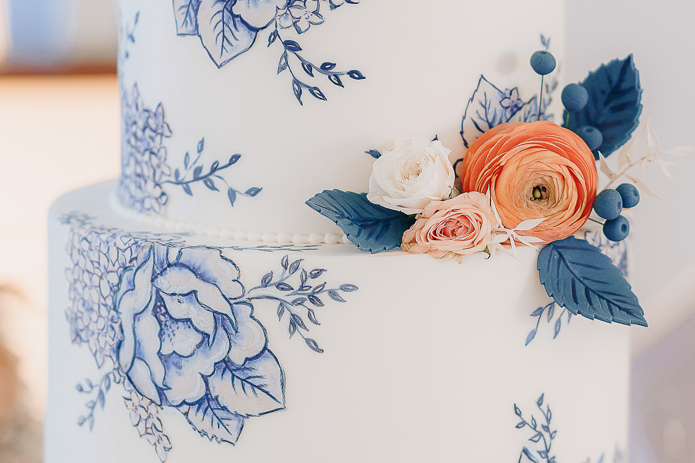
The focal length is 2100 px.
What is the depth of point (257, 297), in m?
0.72
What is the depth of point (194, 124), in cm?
74.3
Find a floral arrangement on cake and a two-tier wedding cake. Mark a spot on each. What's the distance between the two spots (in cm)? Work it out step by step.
Floral arrangement on cake: pixel (520, 187), depth ≈ 72.1 cm
Two-tier wedding cake: pixel (346, 249), depth ≈ 72.6 cm
Offset across the image ≈ 6.4 cm
Depth offset = 72.6 − 72.1 = 0.5 cm
Straight-line distance = √(offset across the image² + depth offset²) = √(6.4² + 0.5²) = 6.4 cm
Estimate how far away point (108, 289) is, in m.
0.75
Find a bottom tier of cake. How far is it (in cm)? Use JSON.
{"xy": [324, 433], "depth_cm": 72.2}
